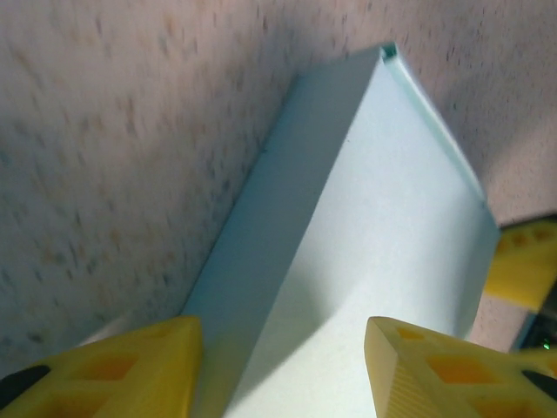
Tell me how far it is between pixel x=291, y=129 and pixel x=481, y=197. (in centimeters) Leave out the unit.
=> 10.5
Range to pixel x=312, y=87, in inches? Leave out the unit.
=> 4.9
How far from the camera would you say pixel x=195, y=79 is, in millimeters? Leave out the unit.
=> 107
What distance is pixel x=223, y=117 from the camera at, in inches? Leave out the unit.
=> 4.5
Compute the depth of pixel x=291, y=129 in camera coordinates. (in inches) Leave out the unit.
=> 4.7
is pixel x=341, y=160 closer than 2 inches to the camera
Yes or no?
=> No
